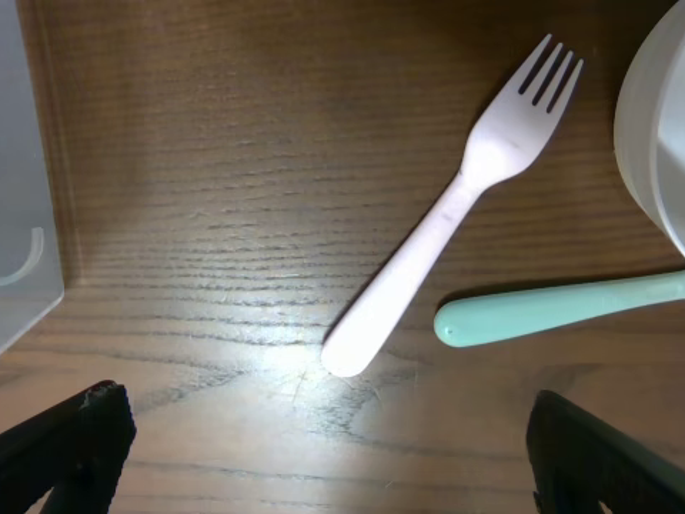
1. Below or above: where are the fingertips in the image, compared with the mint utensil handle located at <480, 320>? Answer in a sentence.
The fingertips appear below the mint utensil handle located at <480, 320> in the image.
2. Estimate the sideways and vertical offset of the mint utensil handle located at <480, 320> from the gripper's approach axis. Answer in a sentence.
The sideways and vertical offset from the gripper's axis to the mint utensil handle located at <480, 320> is 67 millimetres right and 37 millimetres down.
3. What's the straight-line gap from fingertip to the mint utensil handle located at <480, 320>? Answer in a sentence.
The mint utensil handle located at <480, 320> is 125 millimetres away.
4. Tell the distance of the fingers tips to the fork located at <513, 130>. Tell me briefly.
128 millimetres, roughly.
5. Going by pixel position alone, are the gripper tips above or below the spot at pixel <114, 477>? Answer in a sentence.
In the image, the gripper tips are above the spot at pixel <114, 477>.
